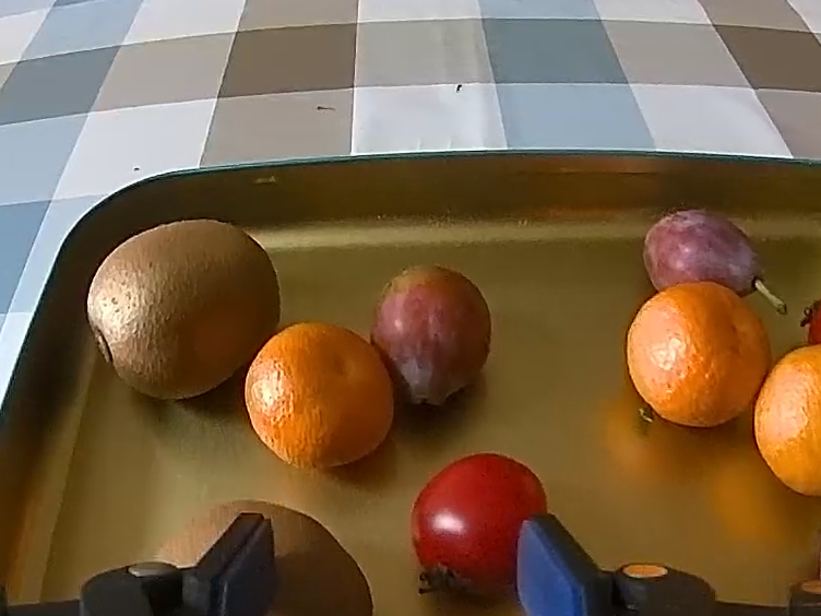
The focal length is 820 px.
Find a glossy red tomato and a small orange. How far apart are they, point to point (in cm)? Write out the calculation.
Glossy red tomato: pixel (467, 516), depth ≈ 19.3 cm
Small orange: pixel (316, 382), depth ≈ 21.2 cm
Difference across the image ≈ 4.9 cm
Depth difference = 21.2 − 19.3 = 1.9 cm
Straight-line distance = √(difference across the image² + depth difference²) = √(4.9² + 1.9²) = 5.3 cm
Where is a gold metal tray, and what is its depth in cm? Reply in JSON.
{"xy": [97, 471], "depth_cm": 23.1}
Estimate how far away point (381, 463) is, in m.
0.23
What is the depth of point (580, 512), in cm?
22.0
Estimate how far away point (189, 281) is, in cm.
22.6
